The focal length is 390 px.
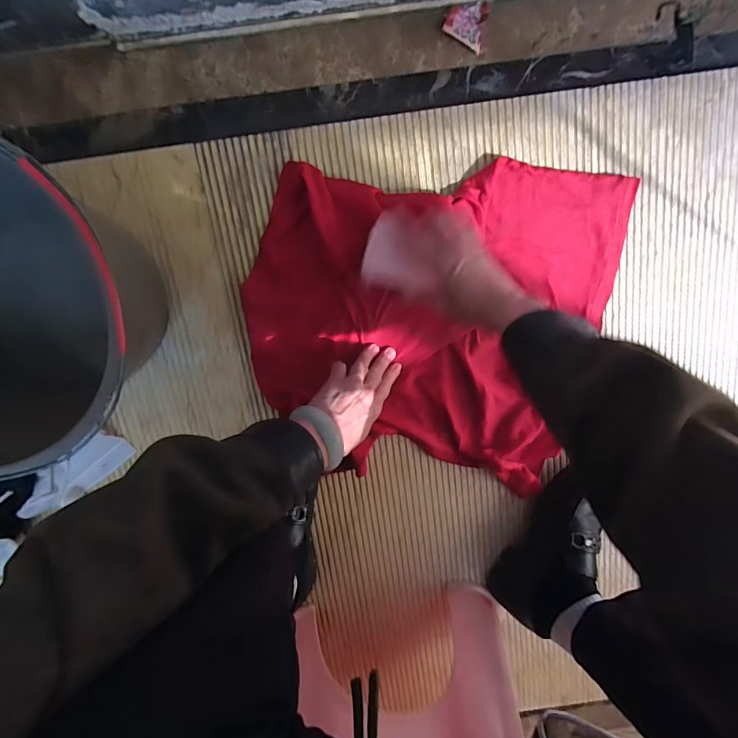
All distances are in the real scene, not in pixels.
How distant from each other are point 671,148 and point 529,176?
16.8 cm

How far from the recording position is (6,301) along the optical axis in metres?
0.435

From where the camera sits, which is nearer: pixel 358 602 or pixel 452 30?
pixel 452 30

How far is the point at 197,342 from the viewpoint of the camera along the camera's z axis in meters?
0.463

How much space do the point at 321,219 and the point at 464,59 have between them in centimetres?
24.9

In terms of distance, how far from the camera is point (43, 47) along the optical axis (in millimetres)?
424

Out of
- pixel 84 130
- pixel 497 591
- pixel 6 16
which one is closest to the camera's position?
pixel 6 16

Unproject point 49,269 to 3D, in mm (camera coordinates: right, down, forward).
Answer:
(-397, -123, 487)

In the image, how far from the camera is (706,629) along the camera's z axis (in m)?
0.195

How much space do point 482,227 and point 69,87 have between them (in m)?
0.483

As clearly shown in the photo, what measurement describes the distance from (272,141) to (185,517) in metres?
0.390

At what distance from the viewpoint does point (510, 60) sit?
1.468 ft

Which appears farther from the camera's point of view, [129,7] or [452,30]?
[452,30]

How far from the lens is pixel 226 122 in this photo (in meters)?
0.433

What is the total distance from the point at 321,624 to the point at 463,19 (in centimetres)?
78.3

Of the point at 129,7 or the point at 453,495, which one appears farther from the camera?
the point at 453,495

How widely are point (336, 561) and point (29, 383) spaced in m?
0.437

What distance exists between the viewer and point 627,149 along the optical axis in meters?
0.449

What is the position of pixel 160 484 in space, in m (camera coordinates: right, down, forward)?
(-0.128, 0.071, 0.241)

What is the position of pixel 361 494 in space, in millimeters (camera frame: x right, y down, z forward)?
(-10, 166, 521)

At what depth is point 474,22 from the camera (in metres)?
0.432

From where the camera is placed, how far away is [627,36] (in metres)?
0.448

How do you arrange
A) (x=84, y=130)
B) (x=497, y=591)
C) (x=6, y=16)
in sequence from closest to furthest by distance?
(x=6, y=16), (x=84, y=130), (x=497, y=591)
